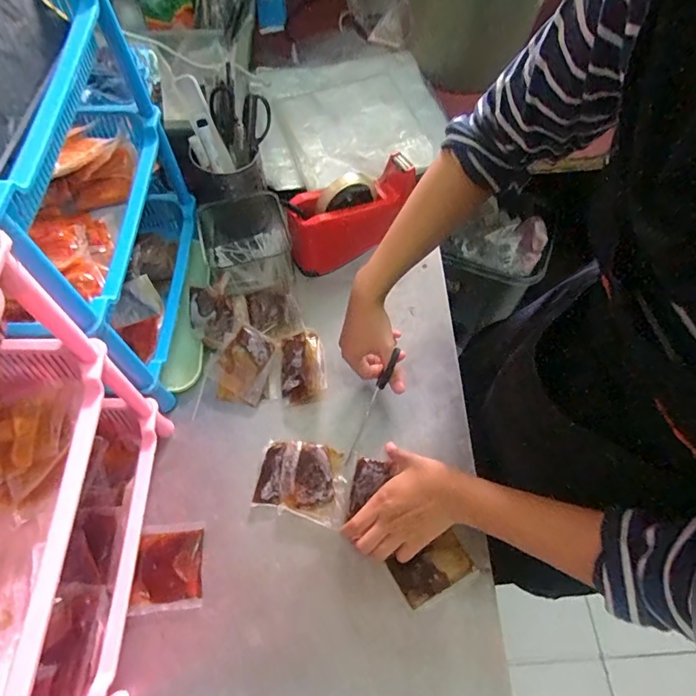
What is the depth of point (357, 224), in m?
0.62
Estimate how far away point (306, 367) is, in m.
0.56
